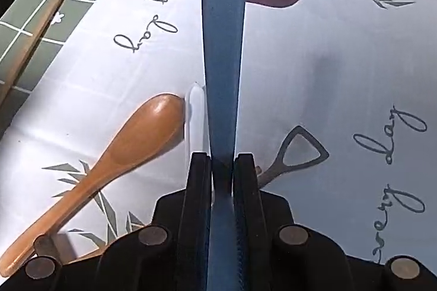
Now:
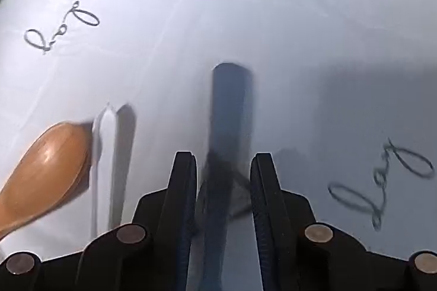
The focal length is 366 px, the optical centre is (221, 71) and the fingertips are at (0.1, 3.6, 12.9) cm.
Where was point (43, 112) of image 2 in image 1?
[138, 92]
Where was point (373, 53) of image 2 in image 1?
[381, 51]
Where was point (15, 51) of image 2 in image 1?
[107, 50]
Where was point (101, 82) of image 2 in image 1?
[185, 70]
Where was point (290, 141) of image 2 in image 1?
[323, 108]
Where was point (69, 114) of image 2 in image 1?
[163, 90]
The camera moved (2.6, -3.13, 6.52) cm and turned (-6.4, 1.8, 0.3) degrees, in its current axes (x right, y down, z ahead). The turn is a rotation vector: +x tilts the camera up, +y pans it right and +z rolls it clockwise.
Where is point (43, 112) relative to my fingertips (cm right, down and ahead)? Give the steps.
In image 1: (138, 92)
Lens distortion: too large to triangulate
Depth ≈ 16.2 cm
Right of the camera ≈ -8.7 cm
Down from the camera ≈ 2.0 cm
From the fingertips = (right, down, depth) - fingertips = (-8.7, 2.0, 16.2) - (0.1, 3.6, 12.9) = (-8.8, -1.6, 3.3) cm
Would the fingertips close on that exact spot? no
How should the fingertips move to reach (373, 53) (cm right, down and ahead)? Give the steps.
In image 1: (381, 51)
Lens distortion: significant, but it mostly cancels in the depth
Corrected for the turn = (381, 51) rotated by (6.4, -1.8, -0.3) degrees = (369, 9)
Parallax in y = 9 - 53 = -44 px
Pixels from centre = 9 - 71 = -62 px
Depth = (focal length · move down - pixels from centre · move ahead) / parallax = (366 · (-3.13) - (-62) · 6.52) / (-44) = (-1145.58 - (-404.24)) / (-44) = -741.34 / (-44) = 16.8 cm
Right of the camera ≈ 7.4 cm
Down from the camera ≈ -0.9 cm
From the fingertips = (right, down, depth) - fingertips = (7.4, -0.9, 16.8) - (0.1, 3.6, 12.9) = (7.3, -4.5, 3.9) cm
Would the fingertips close on that exact spot? no
